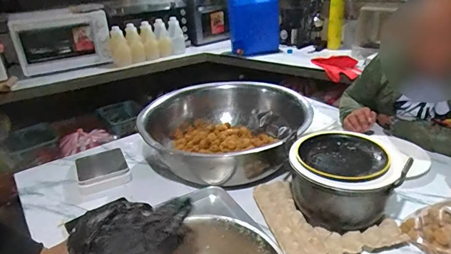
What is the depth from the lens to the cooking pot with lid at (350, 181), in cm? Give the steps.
Edge pixels: (287, 161), (413, 161)
Real size across the line of sight ≈ 30.8 cm
Size in the image = 413 − 287 = 126 px
Focal length ≈ 340 px
Distance = focal length × real size / size in the image = 340 × 30.8 / 126 = 83.1 cm
